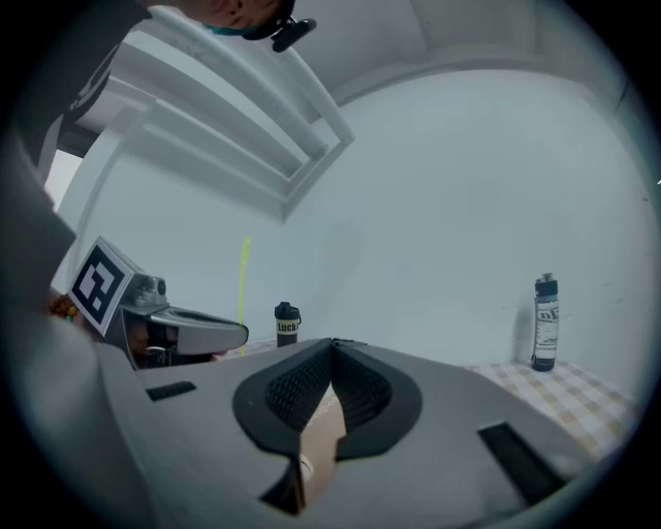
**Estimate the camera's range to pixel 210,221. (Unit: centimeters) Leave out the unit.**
60.5

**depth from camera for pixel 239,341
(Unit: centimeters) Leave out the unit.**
14.8

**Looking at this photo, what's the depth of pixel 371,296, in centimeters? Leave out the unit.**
58.1

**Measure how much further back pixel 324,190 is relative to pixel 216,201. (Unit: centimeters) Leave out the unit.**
18.9

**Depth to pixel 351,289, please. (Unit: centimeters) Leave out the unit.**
63.0

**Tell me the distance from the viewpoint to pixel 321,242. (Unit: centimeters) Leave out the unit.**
76.4

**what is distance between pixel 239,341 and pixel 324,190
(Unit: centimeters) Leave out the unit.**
83.5

